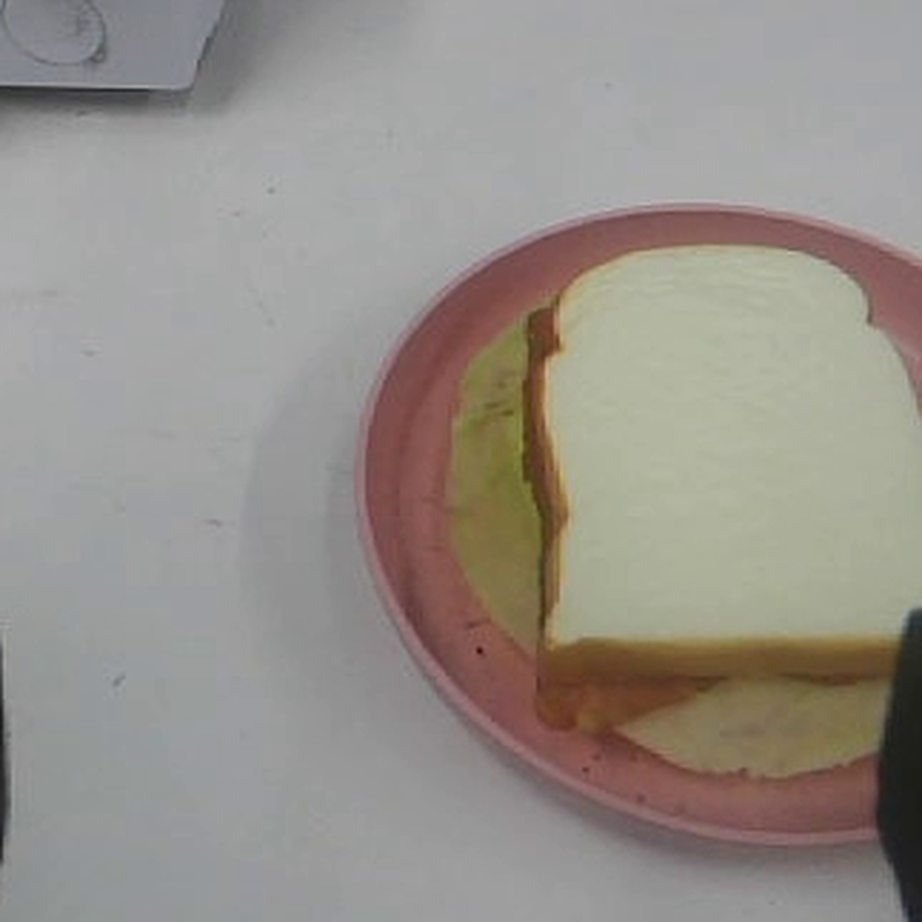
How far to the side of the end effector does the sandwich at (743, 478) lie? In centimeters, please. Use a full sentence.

The left-right offset of the sandwich at (743, 478) with respect to the end effector is 8.2 centimeters right.

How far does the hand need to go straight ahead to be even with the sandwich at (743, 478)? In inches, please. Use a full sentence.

The fingertips would draw even with the sandwich at (743, 478) after a forward move of 9.1 inches.

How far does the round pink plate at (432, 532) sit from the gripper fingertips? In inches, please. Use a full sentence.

The round pink plate at (432, 532) is located 11.5 inches from the end effector's fingertips.

